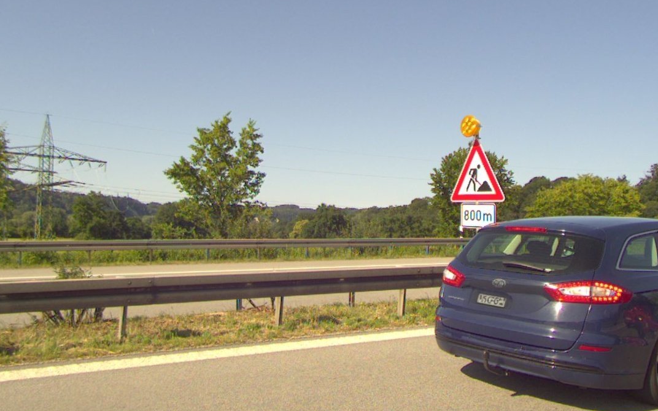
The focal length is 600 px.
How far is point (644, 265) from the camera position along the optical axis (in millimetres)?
4975

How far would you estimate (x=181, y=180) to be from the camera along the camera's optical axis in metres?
28.7

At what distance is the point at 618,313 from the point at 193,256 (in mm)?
17137

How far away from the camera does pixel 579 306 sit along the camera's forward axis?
4582 mm

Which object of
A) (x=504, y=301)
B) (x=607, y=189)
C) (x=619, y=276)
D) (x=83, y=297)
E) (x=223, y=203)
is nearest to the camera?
(x=619, y=276)

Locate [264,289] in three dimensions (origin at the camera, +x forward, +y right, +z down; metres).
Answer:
(7.25, -0.78, 0.98)

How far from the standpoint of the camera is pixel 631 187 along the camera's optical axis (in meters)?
45.5

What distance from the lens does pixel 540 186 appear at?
48.5 meters

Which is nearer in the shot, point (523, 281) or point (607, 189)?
point (523, 281)

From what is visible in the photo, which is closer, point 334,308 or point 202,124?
point 334,308

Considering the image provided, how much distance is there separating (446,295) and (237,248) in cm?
1930

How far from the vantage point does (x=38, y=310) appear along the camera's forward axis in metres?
7.00

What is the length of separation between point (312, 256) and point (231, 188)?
25.1 ft

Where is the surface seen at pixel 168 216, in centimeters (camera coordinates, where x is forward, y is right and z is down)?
(2873, -775, 54)

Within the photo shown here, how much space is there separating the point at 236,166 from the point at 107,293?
800 inches

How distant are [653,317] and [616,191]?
44389 millimetres

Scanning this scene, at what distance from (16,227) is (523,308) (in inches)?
759

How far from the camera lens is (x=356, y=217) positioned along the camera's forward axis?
28.2 meters

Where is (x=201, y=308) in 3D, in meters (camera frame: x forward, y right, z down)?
(8.79, -1.88, 1.46)

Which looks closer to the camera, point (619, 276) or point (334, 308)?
point (619, 276)

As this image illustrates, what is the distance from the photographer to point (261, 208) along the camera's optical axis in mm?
26480

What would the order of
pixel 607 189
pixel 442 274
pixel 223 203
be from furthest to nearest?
pixel 607 189 → pixel 223 203 → pixel 442 274

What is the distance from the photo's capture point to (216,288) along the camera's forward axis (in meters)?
6.92
